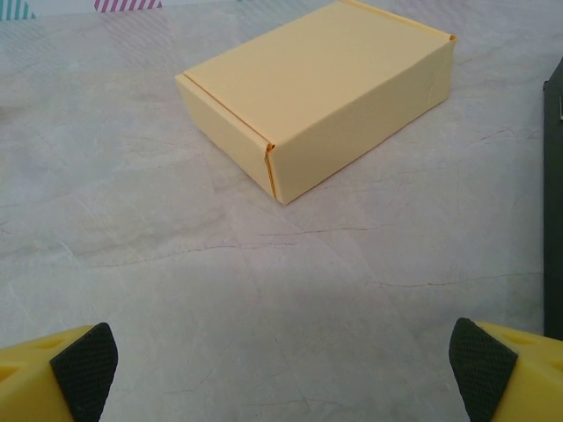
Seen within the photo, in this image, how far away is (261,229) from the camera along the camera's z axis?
0.195m

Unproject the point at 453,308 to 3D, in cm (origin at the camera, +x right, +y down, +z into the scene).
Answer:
(8.0, 4.4, 15.6)

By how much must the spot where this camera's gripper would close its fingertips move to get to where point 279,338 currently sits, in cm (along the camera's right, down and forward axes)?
(-0.1, 2.2, 6.5)

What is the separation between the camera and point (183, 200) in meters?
0.217

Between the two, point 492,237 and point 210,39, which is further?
point 210,39

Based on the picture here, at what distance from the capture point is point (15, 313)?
182 mm

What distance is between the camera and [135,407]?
0.482 ft

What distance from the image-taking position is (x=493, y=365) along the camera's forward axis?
0.247ft

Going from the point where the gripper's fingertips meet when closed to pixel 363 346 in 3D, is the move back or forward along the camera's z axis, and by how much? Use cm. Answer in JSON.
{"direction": "forward", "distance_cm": 5.8}

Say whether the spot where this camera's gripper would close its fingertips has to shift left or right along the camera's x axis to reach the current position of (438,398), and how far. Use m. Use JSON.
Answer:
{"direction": "right", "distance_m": 0.062}

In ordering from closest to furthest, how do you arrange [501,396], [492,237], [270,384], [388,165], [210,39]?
[501,396] → [270,384] → [492,237] → [388,165] → [210,39]

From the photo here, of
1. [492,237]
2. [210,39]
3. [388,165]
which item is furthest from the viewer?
[210,39]

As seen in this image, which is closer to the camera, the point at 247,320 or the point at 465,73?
the point at 247,320

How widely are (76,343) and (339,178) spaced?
0.541 ft

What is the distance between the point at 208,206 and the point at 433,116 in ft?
0.536

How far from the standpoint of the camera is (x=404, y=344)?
14.9 cm

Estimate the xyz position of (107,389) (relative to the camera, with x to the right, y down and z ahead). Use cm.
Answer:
(-4.5, 4.7, 9.1)

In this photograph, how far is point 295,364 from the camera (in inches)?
5.90

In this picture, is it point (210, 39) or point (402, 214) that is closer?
point (402, 214)

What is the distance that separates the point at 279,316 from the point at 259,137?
0.090 m

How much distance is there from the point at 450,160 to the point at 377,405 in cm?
14.7

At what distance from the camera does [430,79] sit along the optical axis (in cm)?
21.9

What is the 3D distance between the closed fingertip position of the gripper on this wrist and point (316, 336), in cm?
6.9

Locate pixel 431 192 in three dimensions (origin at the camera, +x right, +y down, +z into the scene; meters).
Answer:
(0.088, -0.012, 0.197)

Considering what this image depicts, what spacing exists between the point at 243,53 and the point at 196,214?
4.56 inches

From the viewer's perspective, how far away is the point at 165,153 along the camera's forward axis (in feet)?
0.809

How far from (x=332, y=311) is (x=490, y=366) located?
0.089m
